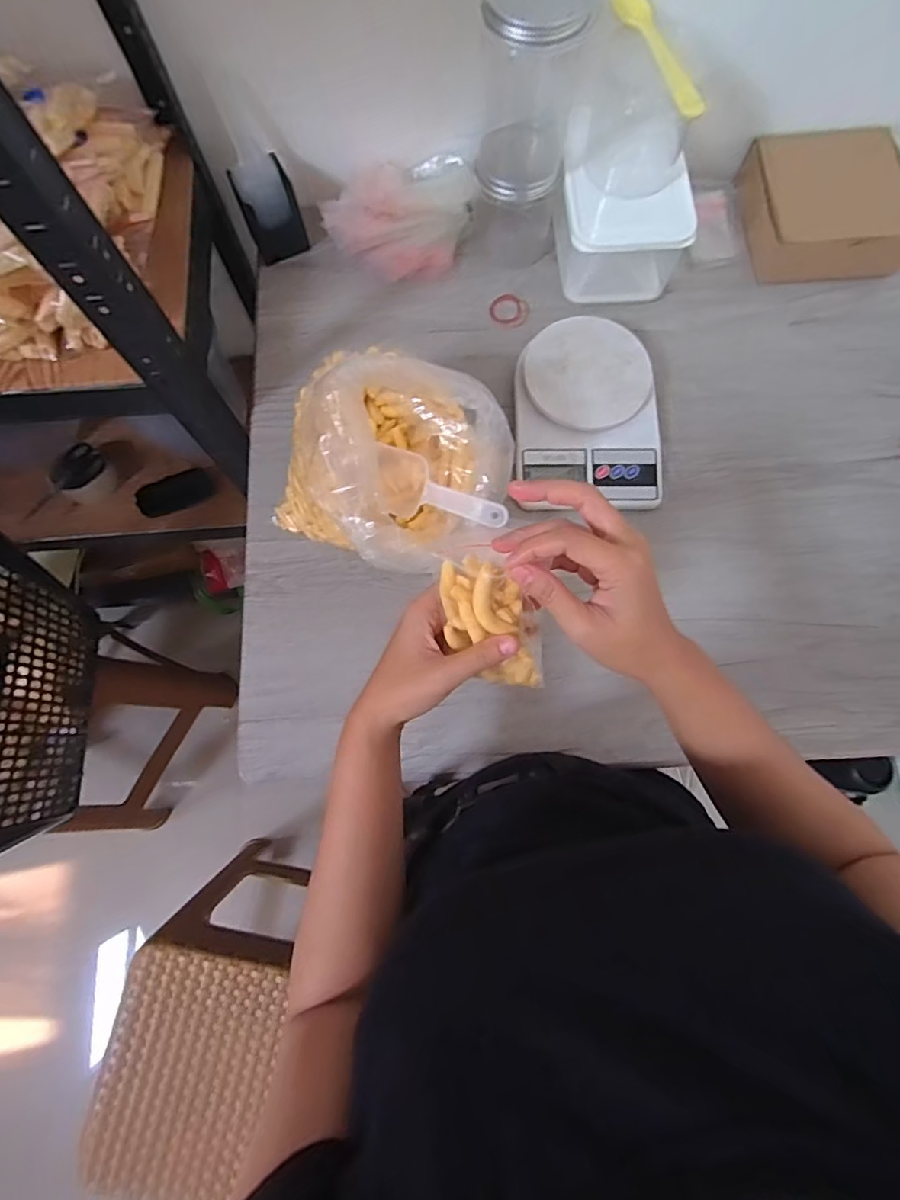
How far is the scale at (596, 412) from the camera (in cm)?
59.7
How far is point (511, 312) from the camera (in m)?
0.646
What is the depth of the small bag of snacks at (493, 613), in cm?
34.8
